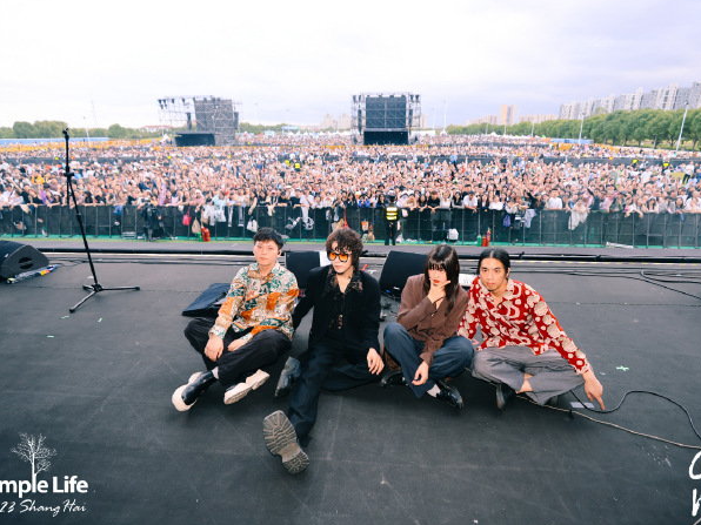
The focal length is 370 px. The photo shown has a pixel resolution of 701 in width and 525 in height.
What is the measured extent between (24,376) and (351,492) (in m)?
3.66

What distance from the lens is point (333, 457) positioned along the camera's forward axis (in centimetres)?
282

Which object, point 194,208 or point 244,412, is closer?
point 244,412

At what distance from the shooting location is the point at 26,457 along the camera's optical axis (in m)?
2.90

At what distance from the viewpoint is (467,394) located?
11.6ft

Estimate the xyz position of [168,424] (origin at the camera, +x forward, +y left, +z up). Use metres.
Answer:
(3.22, 1.54, -1.38)

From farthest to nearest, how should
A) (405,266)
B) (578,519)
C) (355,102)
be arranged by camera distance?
(355,102) > (405,266) > (578,519)

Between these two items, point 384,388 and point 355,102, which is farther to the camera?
point 355,102

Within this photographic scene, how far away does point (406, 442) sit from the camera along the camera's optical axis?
2.95 m

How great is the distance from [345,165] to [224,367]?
2187 centimetres

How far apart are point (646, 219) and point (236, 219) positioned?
11.3 metres

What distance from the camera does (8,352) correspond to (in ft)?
14.5

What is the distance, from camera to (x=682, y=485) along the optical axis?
98.2 inches

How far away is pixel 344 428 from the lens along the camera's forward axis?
3124mm

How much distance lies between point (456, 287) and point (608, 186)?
12.6m

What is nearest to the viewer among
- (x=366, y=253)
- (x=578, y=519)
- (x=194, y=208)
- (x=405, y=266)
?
(x=578, y=519)

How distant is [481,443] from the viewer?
2906mm

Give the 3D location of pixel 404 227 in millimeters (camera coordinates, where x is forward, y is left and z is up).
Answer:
(10538, -1558, 1020)

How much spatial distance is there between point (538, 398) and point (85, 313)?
595 cm

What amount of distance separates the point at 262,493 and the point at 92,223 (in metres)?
12.1

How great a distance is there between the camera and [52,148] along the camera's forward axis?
50.7m

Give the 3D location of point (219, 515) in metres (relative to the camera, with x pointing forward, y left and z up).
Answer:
(2.40, 0.83, -1.61)
